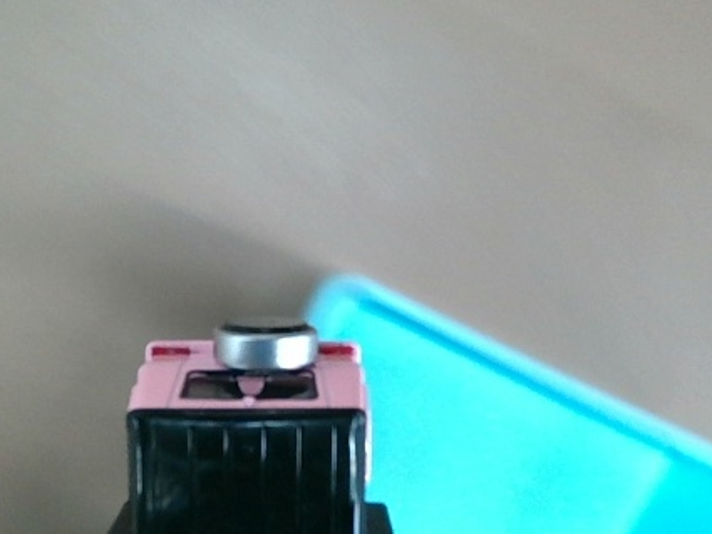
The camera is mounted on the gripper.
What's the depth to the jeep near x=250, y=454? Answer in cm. 11.7 centimetres
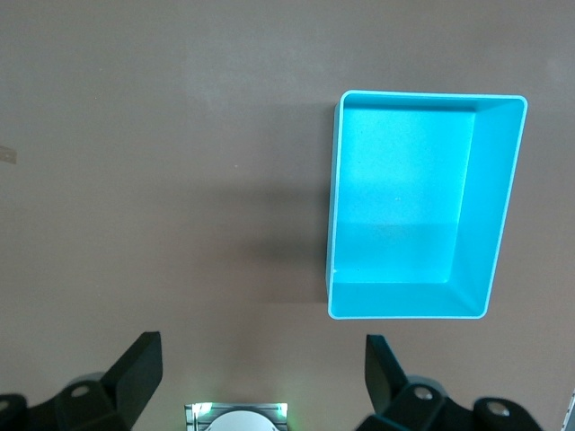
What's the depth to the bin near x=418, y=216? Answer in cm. 57.8 centimetres
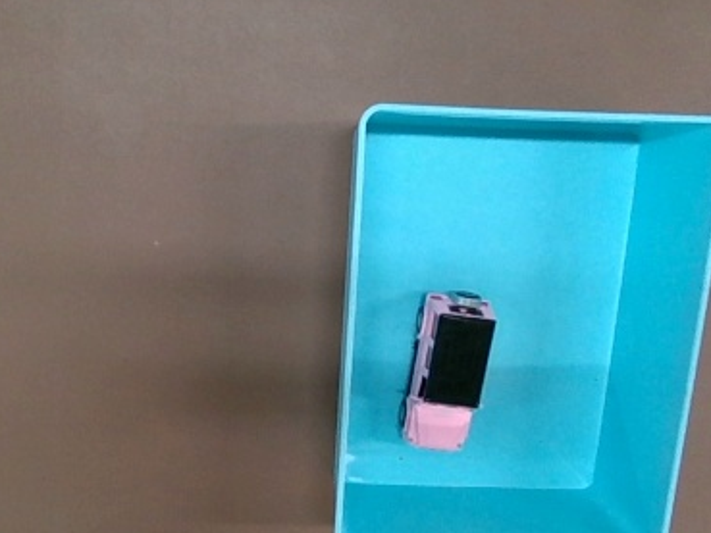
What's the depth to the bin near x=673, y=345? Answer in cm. 55.5 centimetres
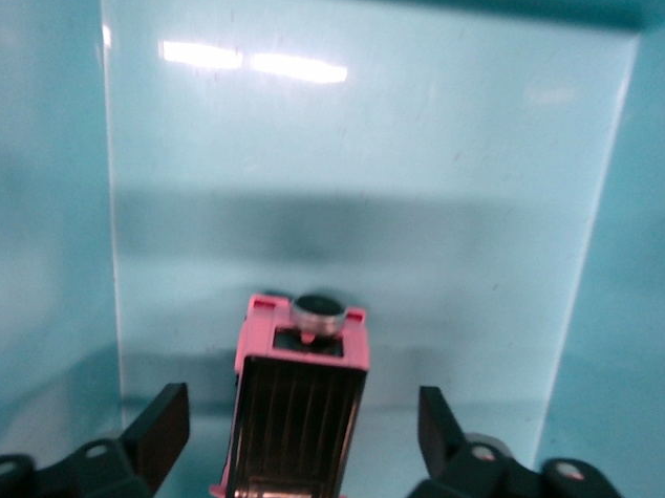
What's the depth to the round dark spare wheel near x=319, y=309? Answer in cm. 16.4 centimetres
